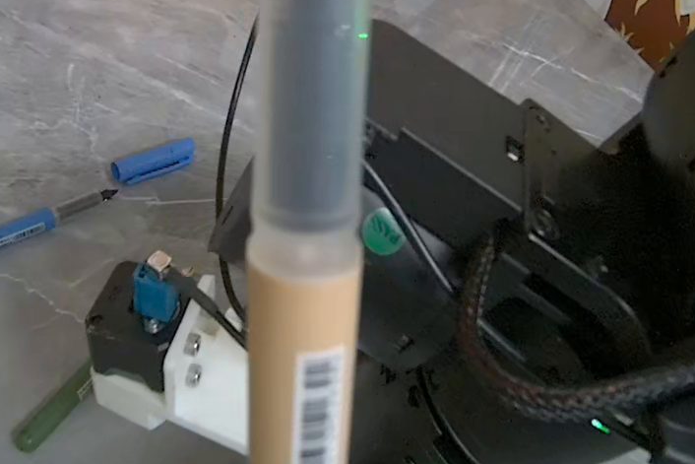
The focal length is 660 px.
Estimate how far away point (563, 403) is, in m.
0.133
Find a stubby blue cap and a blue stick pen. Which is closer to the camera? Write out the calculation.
Stubby blue cap: pixel (163, 161), depth ≈ 42.6 cm
Blue stick pen: pixel (45, 218), depth ≈ 37.0 cm
Compare the depths: 37.0 < 42.6
Answer: blue stick pen
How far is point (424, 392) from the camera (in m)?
0.191
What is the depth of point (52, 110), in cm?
43.6
